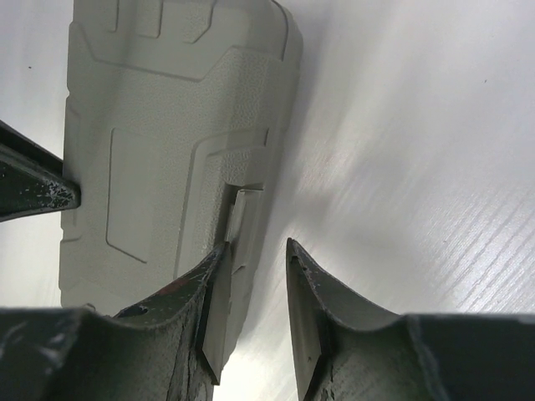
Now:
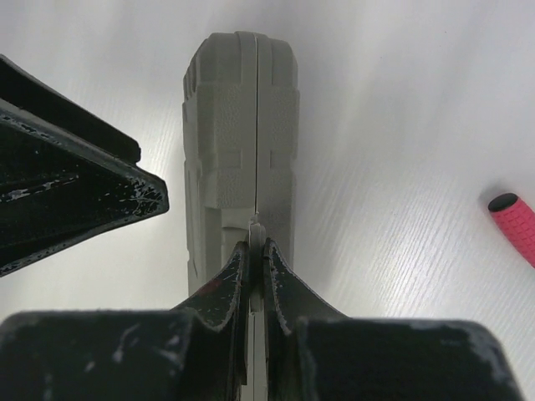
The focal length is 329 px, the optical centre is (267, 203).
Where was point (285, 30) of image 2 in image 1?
[327, 22]
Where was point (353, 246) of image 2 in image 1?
hidden
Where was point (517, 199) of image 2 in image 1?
out of view
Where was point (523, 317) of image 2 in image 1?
out of view
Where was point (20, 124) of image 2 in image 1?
moved
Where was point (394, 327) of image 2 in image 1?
on the gripper
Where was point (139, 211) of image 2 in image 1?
moved
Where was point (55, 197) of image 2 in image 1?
moved
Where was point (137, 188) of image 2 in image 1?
moved
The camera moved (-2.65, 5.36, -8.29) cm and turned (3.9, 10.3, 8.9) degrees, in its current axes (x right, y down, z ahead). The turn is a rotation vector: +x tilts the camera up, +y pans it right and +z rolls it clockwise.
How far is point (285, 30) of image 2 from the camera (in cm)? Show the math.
Same point in image 1: (327, 22)
Lens distortion: small
With the camera's turn undone = (327, 22) rotated by (-3.9, -10.3, -8.9) degrees = (241, 49)
Disparity in x = 241 − 285 = -44 px
Pixels from centre = 241 − 267 = -26 px
Depth = (focal length × move right − pixels from centre × move ahead) ÷ disparity = (329 × (-2.65) − (-26) × (-8.29)) ÷ (-44) = (-871.85 − 215.54) ÷ (-44) = -1087.39 ÷ (-44) = 24.7 cm
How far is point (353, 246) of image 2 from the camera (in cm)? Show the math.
Same point in image 1: hidden, so can't triangulate
Estimated depth ≈ 25.9 cm
